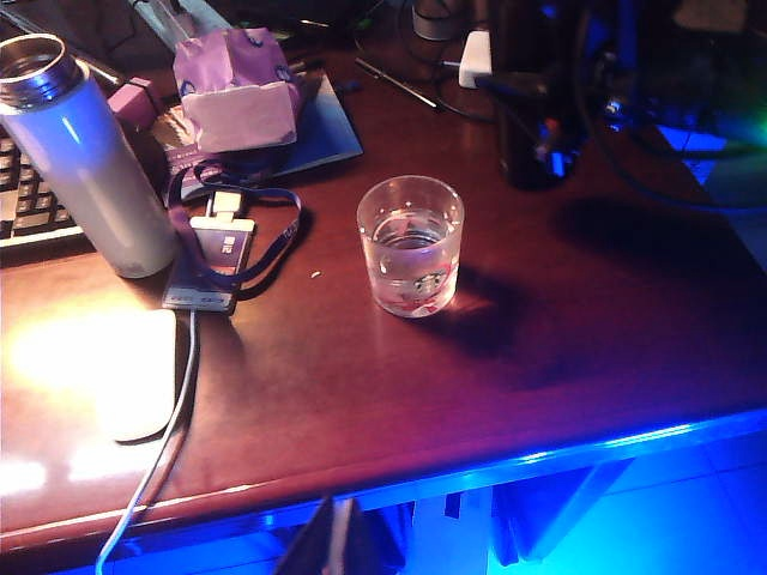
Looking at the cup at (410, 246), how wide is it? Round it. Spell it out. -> Seven centimetres.
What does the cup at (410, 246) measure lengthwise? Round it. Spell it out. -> Eleven centimetres.
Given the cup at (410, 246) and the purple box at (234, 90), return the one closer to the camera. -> The cup.
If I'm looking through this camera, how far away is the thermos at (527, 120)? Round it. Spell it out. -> Thirty-six centimetres.
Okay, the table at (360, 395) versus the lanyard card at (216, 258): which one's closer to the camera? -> The table.
